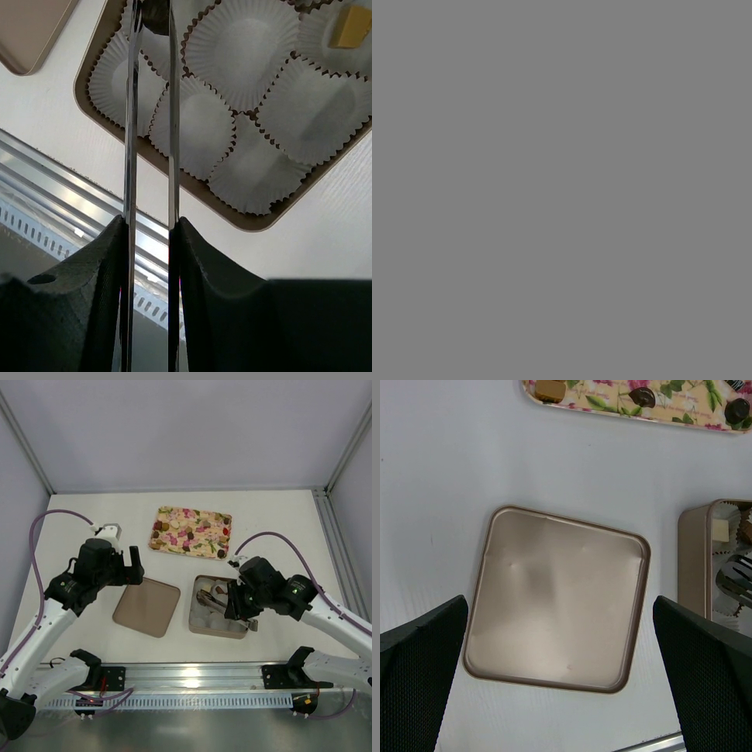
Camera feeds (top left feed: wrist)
Which way should the end effector shift to line up with the golden-tan chocolate cube at <351, 27>, left or right?
Confirmed: right.
what's the forward distance to the golden-tan chocolate cube at <351, 27> from the fingertips along the gripper's pointing direction
(in centimeters)
It's 11.4 centimeters.
